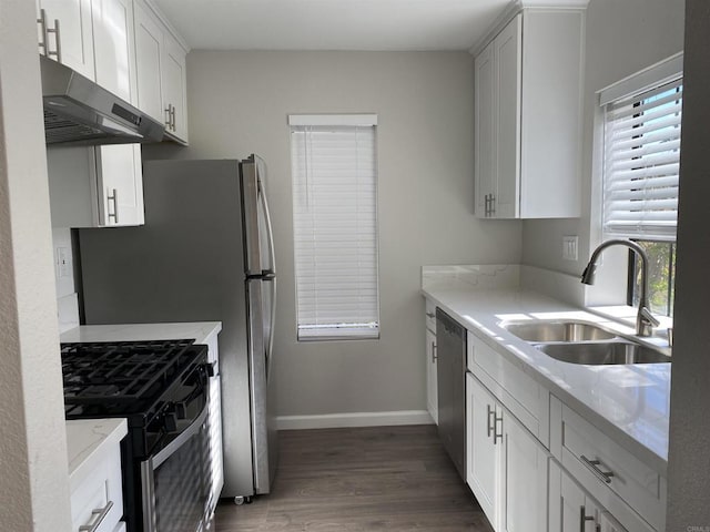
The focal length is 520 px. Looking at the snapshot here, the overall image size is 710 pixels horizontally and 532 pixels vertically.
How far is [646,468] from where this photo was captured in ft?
3.46

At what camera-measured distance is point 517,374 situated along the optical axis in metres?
1.75

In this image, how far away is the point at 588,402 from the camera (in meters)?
1.26

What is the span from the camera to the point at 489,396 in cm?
206

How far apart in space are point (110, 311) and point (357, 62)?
6.61ft

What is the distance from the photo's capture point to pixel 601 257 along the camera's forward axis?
2484 millimetres

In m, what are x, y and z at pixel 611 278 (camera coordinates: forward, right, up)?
(2.47, 1.23, -0.06)

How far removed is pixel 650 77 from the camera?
205 cm

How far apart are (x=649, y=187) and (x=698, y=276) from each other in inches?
68.4

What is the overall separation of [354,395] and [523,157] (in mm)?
1799

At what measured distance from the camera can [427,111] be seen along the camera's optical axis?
324 cm

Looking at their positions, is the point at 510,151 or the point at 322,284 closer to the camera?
the point at 510,151

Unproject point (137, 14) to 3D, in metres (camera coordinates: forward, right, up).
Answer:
(2.29, -0.97, 1.11)

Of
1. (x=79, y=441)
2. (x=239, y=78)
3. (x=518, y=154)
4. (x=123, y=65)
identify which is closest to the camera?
(x=79, y=441)

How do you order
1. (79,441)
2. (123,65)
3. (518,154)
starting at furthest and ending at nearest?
1. (518,154)
2. (123,65)
3. (79,441)

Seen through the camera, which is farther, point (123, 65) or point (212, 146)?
point (212, 146)

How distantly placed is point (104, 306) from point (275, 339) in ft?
3.58

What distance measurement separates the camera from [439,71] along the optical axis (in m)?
3.22

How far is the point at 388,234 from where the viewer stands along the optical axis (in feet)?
10.8

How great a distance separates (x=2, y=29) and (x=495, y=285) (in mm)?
3060

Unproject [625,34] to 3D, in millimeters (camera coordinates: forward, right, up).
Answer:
(2191, 1144, 980)

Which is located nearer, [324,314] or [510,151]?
[510,151]

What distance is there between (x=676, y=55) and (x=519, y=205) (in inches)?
36.5
